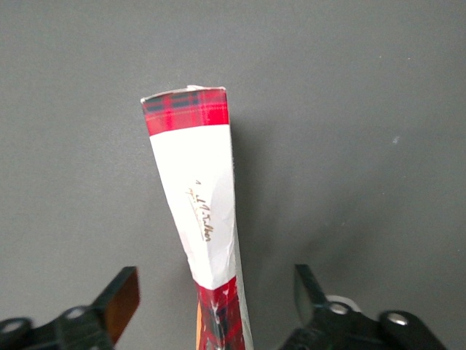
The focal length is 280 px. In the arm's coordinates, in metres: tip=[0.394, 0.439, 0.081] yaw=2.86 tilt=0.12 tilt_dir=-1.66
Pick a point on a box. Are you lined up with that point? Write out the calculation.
Box: at (196, 197)
Going straight down, the gripper lands at: (214, 269)
Gap right in the image ≈ -0.004 m
Gap up in the image ≈ 0.046 m
Image right, in the arm's axes = (cos(yaw), sin(yaw)) = (cos(2.86), sin(2.86)) = (-0.961, 0.278)
Image up, in the arm's axes = (-sin(yaw), cos(yaw)) = (-0.278, -0.961)
Move = gap right × image right + gap up × image up = -0.004 × (-0.961, 0.278) + 0.046 × (-0.278, -0.961) = (-0.009, -0.045) m
New position = tip + move = (0.394, 0.439) + (-0.009, -0.045) = (0.385, 0.394) m
Distance to move = √((-0.009)² + (-0.045)²) = 0.046 m
Lined up (within 0.02 m)? 0.046 ≥ 0.02, so no
